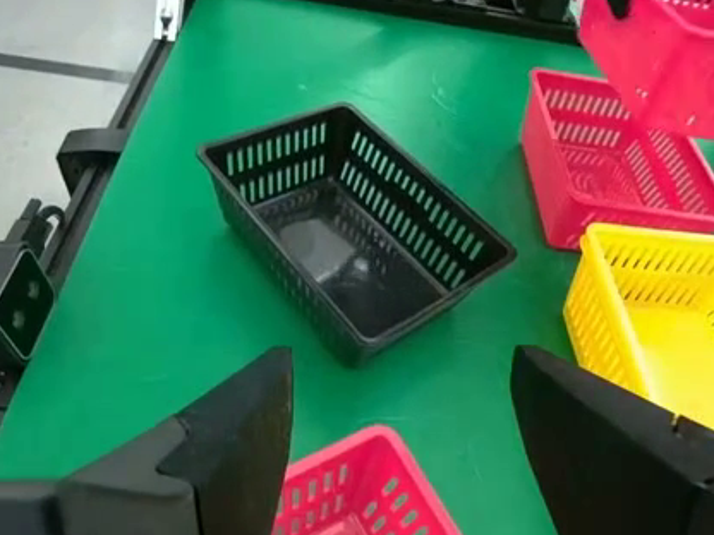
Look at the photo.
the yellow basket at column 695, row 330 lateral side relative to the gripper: right
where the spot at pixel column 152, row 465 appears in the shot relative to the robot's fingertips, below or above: below
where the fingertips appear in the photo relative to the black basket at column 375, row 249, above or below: below
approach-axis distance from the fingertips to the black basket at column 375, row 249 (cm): 23.6
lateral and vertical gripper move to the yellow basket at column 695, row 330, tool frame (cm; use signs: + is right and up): [19.9, -9.5]
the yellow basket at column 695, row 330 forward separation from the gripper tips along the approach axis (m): 0.207
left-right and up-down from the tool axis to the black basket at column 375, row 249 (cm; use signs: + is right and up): [0.4, -5.3]
